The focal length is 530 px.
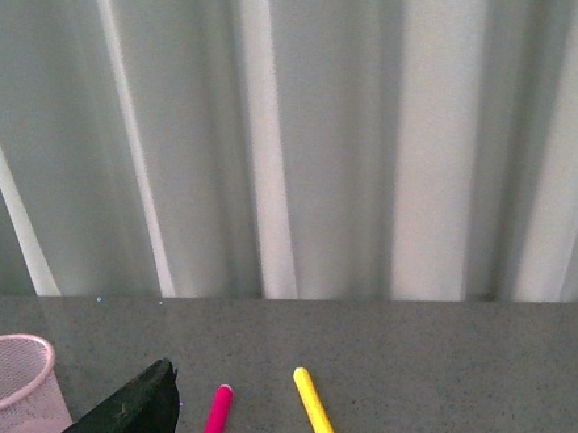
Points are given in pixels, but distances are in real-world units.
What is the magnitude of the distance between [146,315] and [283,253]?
0.182 metres

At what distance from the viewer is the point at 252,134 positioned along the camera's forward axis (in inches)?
22.79

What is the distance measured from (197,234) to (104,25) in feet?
0.807

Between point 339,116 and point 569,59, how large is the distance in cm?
23.9

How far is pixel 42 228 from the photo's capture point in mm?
652

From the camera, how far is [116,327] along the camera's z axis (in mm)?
625

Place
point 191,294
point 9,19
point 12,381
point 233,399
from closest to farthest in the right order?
point 12,381, point 233,399, point 9,19, point 191,294

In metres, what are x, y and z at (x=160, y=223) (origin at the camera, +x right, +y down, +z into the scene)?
(-0.147, 0.009, 0.622)

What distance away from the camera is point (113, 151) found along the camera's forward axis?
0.660 meters

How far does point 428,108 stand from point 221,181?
0.255 m

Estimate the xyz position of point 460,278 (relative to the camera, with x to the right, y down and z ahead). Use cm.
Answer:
(21.0, 7.6, 62.3)

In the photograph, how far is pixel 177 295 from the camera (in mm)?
679

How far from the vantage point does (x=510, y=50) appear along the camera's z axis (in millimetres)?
534

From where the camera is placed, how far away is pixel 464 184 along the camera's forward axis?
22.24 inches

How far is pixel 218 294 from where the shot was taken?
702 mm

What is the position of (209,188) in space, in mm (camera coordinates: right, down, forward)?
(-93, -32, 637)

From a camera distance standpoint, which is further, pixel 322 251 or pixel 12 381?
pixel 322 251

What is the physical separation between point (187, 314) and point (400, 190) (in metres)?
0.295

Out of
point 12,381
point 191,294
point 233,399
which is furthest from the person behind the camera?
point 191,294

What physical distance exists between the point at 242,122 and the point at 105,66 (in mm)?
160

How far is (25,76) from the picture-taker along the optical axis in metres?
0.589

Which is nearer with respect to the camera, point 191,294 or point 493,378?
point 493,378

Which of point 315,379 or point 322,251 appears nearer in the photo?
point 315,379
